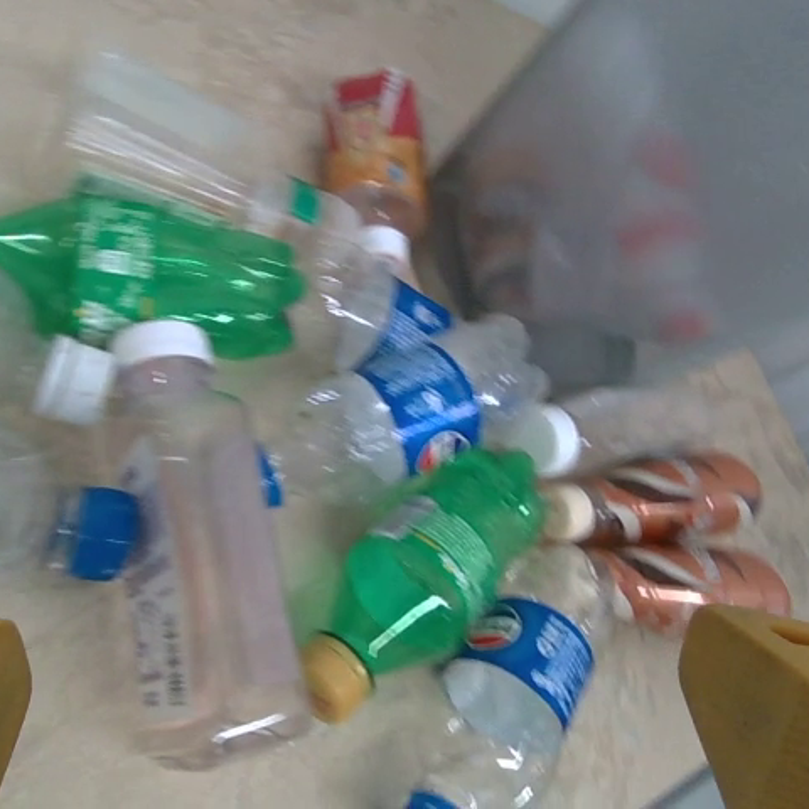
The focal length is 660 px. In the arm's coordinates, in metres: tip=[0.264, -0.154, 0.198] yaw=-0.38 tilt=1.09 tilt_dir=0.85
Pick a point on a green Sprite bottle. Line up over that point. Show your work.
Green Sprite bottle: pixel (422, 573)
Spot straight below the gripper: (62, 722)
Gap right in the image ≈ 0.115 m
Gap up in the image ≈ 0.057 m
Image right, in the arm's axes = (cos(yaw), sin(yaw)) = (cos(-0.38), sin(-0.38)) = (0.929, -0.371)
Image up, in the arm's axes = (-sin(yaw), cos(yaw)) = (0.371, 0.929)
Move = gap right × image right + gap up × image up = 0.115 × (0.929, -0.371) + 0.057 × (0.371, 0.929) = (0.128, 0.010) m
Target = tip + move = (0.264, -0.154) + (0.128, 0.010) = (0.392, -0.144) m
Length of the move = √(0.128² + 0.010²) = 0.128 m
Lined up to begin with (within 0.02 m)? 0.128 ≥ 0.02, so no
